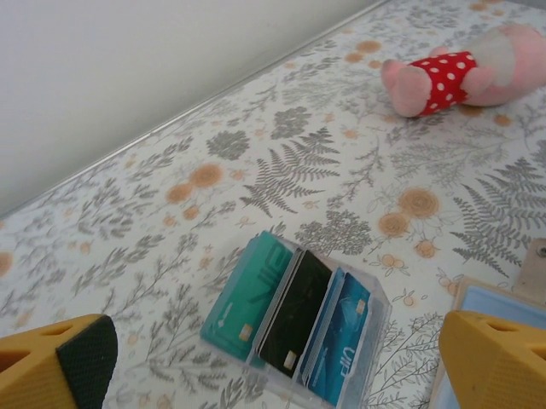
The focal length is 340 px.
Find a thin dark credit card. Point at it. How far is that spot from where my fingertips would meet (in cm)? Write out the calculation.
Where the fingertips would meet: pixel (276, 329), depth ≈ 9.3 cm
Thin dark credit card: pixel (285, 341), depth ≈ 24.0 cm
Forward = object depth - fingertip depth = 24.0 - 9.3 = 14.7 cm
Right of the fingertips ≈ 1.0 cm
Down from the fingertips ≈ 6.3 cm
Distance = √(forward² + right² + down²) = √(14.7² + 1.0² + 6.3²) = 16.0 cm
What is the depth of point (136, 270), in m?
0.355
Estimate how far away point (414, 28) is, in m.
0.575
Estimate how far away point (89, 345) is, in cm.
8.3
